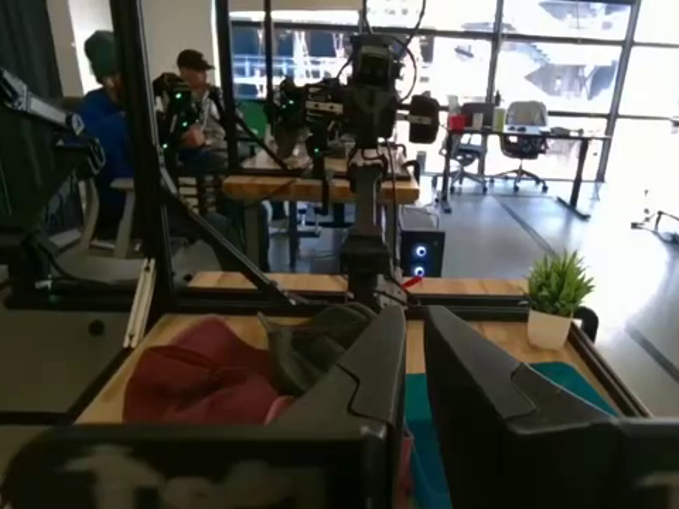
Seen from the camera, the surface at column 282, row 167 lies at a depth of 74.5 inches.
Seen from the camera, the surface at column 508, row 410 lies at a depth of 2.4 inches.
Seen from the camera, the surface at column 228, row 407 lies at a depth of 23.1 inches.
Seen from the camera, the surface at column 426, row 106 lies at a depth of 23.5 inches.
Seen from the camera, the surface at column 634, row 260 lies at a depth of 125.8 inches.
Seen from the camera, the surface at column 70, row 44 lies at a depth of 119.5 inches.
